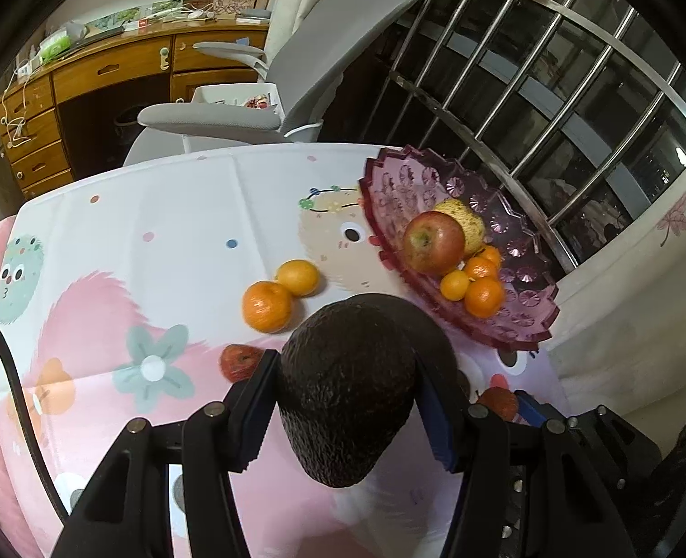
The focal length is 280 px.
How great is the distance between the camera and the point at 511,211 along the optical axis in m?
0.34

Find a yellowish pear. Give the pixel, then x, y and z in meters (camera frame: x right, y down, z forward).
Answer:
(469, 221), at (0.142, -0.065, 0.288)

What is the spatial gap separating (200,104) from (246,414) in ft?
1.46

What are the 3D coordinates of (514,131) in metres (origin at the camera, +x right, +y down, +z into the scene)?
(0.332, -0.288, 0.410)

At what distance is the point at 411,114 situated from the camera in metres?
0.61

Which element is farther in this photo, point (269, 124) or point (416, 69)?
point (416, 69)

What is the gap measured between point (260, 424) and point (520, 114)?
0.60 meters

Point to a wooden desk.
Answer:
(95,83)

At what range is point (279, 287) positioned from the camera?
8.17 inches

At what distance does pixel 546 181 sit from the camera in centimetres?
40.2

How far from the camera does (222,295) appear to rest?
222 millimetres

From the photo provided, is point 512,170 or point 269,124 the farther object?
point 512,170

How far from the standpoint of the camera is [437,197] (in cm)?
35.4

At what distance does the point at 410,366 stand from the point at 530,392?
0.954ft

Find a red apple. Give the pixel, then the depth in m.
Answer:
(435, 242), 0.254 m

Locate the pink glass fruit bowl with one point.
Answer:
(521,260)

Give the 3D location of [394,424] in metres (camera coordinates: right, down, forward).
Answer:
(0.018, 0.051, 0.088)

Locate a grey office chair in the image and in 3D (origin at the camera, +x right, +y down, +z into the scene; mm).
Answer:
[263,115], at (-126, -260, 376)

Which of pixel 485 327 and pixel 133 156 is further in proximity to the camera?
pixel 133 156

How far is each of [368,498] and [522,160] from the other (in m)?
0.55

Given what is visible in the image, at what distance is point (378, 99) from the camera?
27.68 inches

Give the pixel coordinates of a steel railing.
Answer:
[570, 101]

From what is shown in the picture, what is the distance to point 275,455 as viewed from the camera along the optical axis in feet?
0.56
